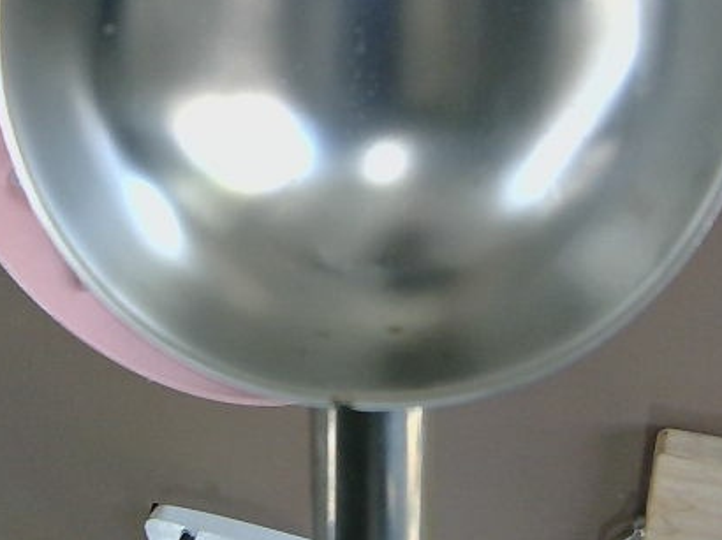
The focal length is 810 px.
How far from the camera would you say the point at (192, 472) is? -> The point at (192, 472) lies at roughly 56.0 centimetres from the camera.
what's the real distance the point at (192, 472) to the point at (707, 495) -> A string stretched from the point at (192, 472) to the point at (707, 495) would measure 32.0 centimetres.
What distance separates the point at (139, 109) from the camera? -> The distance from the camera to the point at (139, 109) is 11.9 centimetres.
